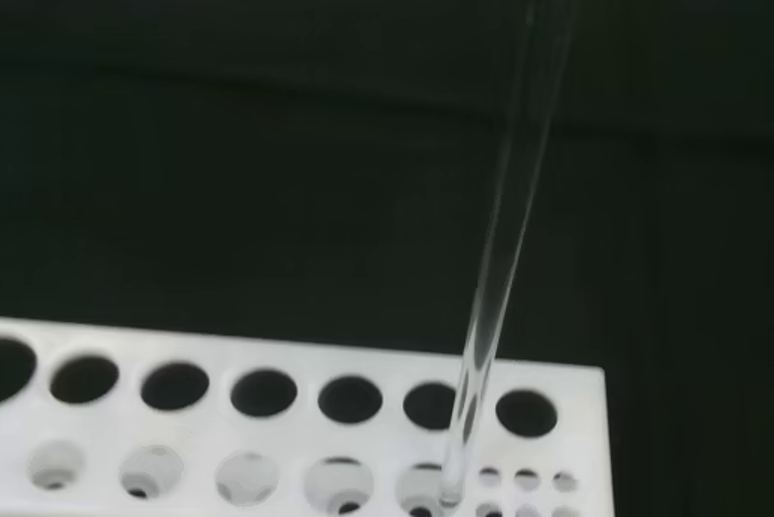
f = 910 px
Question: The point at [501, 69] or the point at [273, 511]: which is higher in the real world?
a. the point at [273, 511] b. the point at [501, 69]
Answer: a

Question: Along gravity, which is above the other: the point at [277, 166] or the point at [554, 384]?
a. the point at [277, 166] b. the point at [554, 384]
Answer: b

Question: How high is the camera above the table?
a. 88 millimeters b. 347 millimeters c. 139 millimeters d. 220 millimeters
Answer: b

